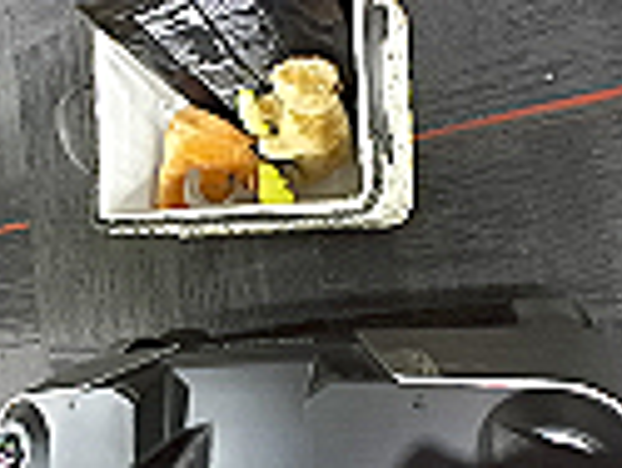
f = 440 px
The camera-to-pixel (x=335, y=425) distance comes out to 34.1 centimetres.
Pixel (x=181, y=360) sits 48.0 centimetres from the camera.
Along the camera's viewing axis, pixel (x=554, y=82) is 53.2 centimetres out.
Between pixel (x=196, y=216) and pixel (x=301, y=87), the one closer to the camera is pixel (x=301, y=87).
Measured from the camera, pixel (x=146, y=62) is 51.9 centimetres away.
